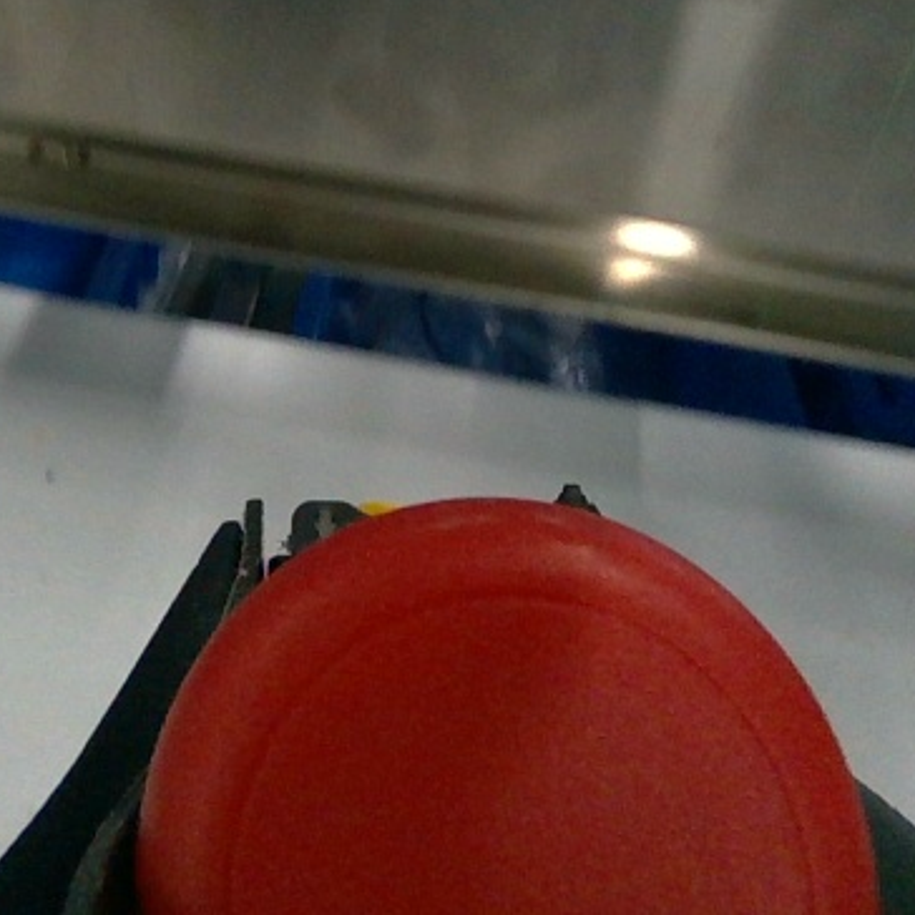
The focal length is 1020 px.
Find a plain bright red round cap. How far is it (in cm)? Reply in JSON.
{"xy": [486, 702], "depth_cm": 6.0}
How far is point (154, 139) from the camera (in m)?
0.25
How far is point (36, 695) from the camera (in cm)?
27.9
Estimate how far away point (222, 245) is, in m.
0.26
